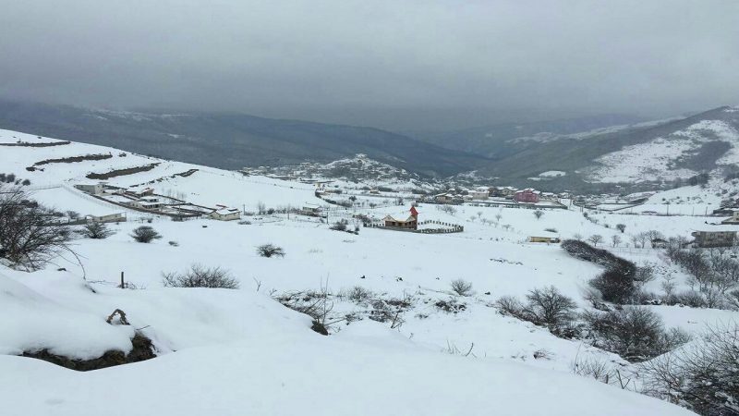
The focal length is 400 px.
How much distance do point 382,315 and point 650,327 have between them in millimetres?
11411

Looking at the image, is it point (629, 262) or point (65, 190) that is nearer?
point (629, 262)

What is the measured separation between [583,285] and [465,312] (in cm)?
2181

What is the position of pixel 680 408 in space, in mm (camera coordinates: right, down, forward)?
(2276, 1464, 2938)

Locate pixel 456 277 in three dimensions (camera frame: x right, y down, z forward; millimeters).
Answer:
(6102, 4875, 28047)

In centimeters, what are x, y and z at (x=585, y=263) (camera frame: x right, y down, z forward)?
(2261, 586, 4206)

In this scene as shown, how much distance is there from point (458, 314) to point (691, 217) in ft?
290

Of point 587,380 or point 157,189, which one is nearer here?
point 587,380

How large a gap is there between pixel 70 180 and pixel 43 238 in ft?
247

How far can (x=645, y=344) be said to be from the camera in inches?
528

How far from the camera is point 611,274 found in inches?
1390

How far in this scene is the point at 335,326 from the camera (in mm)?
8242

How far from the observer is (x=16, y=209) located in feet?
31.7

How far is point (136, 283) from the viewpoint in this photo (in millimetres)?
16156

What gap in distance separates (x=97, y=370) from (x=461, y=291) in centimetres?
2221

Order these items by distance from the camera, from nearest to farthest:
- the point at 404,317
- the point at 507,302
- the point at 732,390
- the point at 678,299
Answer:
the point at 732,390
the point at 404,317
the point at 507,302
the point at 678,299

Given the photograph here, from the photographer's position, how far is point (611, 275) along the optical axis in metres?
34.9

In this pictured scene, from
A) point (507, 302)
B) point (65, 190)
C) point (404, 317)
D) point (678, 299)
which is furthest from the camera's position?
point (65, 190)

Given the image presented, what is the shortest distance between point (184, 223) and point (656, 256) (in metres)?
55.1

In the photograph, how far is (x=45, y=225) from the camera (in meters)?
11.4

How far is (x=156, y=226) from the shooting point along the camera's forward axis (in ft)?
129

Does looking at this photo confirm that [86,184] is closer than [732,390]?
No

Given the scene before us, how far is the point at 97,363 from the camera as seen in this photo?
128 inches
